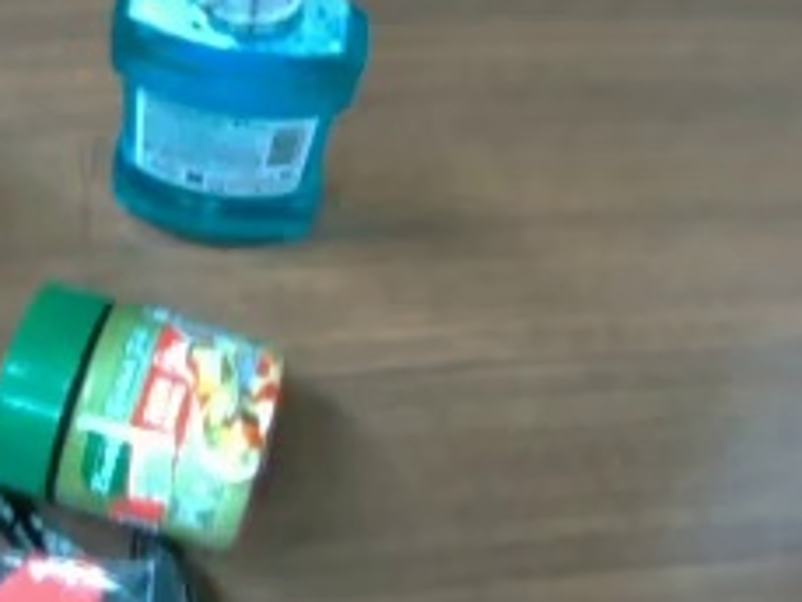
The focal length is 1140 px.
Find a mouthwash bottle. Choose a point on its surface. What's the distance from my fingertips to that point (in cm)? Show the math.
Where the fingertips would meet: pixel (273, 554), depth ≈ 9.5 cm
Mouthwash bottle: pixel (239, 43), depth ≈ 31.9 cm
Forward = object depth - fingertip depth = 31.9 - 9.5 = 22.4 cm
Right of the fingertips ≈ -1.2 cm
Down from the fingertips ≈ -6.4 cm
Total distance = sqrt(forward^2 + right^2 + down^2) = sqrt(22.4^2 + (-1.2)^2 + (-6.4)^2) = 23.3 cm
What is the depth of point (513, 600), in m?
0.387
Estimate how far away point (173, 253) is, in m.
0.433
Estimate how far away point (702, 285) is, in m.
0.454
